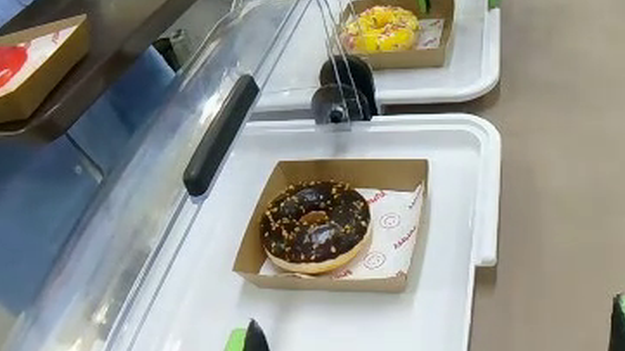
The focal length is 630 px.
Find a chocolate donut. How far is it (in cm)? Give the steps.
Position in the image: (317, 223)
Opposite edges: (260, 228), (369, 228)
Size in pixels = 369 - 260 = 109 px
Physical size ≈ 9.1 cm
Distance from the camera = focal length · physical size / size in pixels = 630 · 9.1 / 109 = 52.6 cm
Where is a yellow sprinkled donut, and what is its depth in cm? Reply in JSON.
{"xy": [381, 28], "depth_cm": 73.7}
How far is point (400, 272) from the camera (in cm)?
45.7
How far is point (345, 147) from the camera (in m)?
0.599
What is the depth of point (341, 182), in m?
0.562
